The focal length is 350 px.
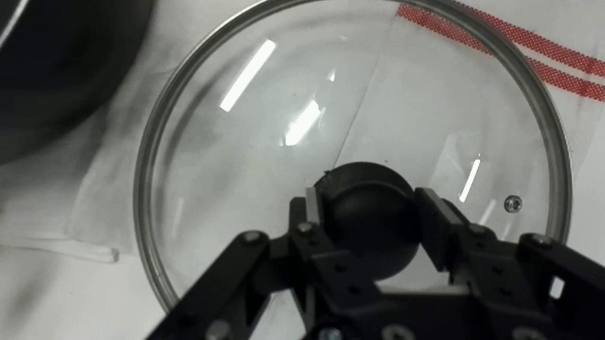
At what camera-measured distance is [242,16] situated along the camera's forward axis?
0.193m

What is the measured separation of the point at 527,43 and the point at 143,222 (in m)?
0.259

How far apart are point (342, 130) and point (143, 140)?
0.393 ft

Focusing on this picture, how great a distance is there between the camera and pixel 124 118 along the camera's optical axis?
0.226 metres

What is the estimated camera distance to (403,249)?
15.6cm

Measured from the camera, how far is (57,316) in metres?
0.234

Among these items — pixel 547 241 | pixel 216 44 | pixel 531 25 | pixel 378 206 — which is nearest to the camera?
pixel 547 241

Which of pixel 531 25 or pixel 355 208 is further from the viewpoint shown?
pixel 531 25

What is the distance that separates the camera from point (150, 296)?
23.2cm

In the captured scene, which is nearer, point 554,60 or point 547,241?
point 547,241

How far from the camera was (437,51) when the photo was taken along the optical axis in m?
0.221

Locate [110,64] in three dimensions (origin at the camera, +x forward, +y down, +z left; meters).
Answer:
(0.201, -0.062, 0.112)

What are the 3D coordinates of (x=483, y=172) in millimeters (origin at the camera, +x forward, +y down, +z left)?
(224, 1, -116)

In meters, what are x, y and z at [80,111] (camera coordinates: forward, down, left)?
(0.204, -0.035, 0.131)

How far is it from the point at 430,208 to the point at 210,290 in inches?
3.97

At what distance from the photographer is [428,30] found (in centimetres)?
22.0

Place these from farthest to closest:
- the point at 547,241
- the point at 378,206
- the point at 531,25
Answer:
1. the point at 531,25
2. the point at 378,206
3. the point at 547,241

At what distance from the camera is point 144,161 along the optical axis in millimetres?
198

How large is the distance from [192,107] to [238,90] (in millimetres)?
32

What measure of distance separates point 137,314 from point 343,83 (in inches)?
8.09

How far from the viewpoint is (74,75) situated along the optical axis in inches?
6.90
